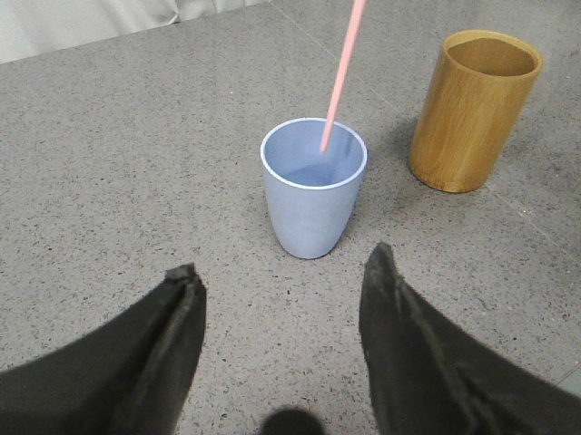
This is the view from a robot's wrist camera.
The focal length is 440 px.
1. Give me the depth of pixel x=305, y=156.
Estimated at 37.4 cm.
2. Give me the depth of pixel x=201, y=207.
Estimated at 42.7 cm.
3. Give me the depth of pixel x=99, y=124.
Estimated at 51.0 cm.
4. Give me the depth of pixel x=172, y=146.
Estimated at 48.7 cm.
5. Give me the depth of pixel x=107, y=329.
Estimated at 8.2 cm.
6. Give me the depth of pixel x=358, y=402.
Estimated at 31.0 cm.
